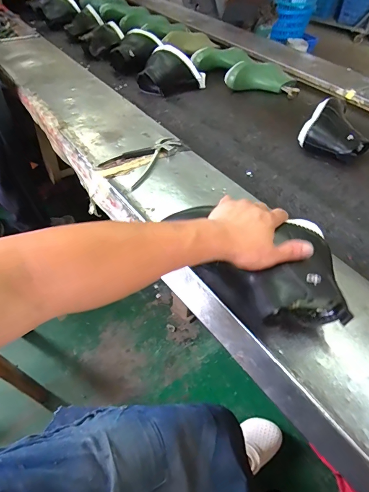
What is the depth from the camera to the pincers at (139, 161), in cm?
75.0
